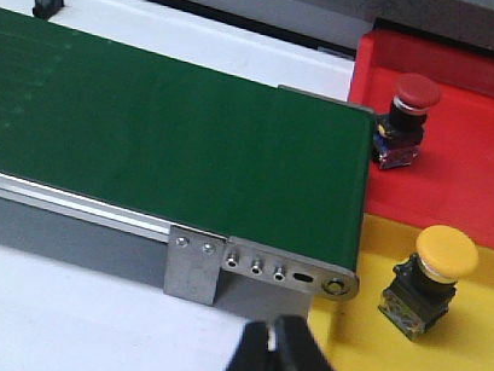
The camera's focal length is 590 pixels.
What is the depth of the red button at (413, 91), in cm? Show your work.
True size ≈ 3.5 cm
Opposite edges: (396, 91), (440, 91)
Size in pixels = 440 − 396 = 44 px
Distance = focal length × true size ÷ size in pixels = 590 × 3.5 ÷ 44 = 46.9 cm
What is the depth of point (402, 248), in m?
0.44
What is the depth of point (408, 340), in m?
0.40
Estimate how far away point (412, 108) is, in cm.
46.1
